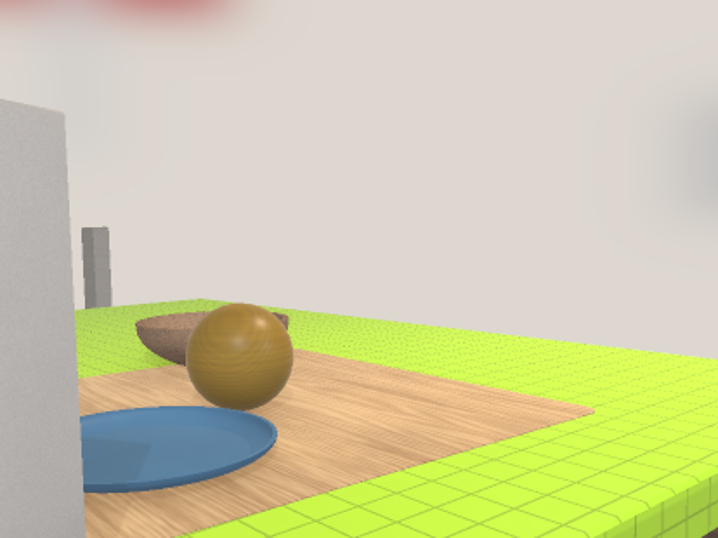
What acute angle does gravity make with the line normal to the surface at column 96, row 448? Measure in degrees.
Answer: 0
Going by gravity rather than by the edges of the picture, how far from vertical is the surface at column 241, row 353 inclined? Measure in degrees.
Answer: 13
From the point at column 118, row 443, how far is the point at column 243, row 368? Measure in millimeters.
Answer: 81
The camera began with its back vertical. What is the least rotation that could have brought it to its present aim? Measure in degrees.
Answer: 3
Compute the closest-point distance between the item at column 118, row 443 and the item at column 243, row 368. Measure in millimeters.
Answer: 11
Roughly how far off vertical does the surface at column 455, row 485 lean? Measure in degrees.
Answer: 90
